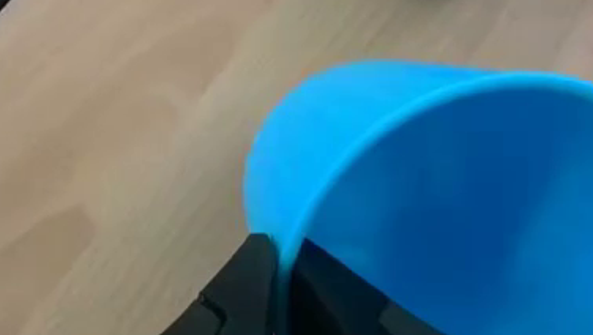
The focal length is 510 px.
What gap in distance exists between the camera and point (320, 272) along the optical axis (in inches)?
3.41

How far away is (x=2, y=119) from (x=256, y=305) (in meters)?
0.165

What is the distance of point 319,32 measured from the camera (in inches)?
9.69

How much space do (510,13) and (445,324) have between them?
0.633ft

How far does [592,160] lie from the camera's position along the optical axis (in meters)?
0.131

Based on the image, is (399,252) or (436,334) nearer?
(436,334)

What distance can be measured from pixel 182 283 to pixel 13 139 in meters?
0.088

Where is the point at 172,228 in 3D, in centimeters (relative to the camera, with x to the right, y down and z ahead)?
(-5.1, 2.5, 20.5)

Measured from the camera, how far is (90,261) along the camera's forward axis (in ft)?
0.627

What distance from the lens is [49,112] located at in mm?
197

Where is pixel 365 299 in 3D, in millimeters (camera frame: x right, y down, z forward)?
(10, 19, 77)

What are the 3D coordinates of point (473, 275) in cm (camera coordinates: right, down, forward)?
(5.1, 3.2, 15.7)

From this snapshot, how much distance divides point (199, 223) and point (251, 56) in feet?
0.262

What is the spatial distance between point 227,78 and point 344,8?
0.071 meters

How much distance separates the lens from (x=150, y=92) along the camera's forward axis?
0.213 m

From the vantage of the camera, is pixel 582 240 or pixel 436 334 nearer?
pixel 436 334

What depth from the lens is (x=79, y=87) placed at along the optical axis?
0.203 meters

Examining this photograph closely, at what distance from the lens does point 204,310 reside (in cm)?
7.0

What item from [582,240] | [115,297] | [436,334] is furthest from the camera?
[115,297]

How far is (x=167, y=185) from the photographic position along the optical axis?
0.681 ft

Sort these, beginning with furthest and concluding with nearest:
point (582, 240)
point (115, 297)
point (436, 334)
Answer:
point (115, 297)
point (582, 240)
point (436, 334)

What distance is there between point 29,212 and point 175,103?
2.94 inches
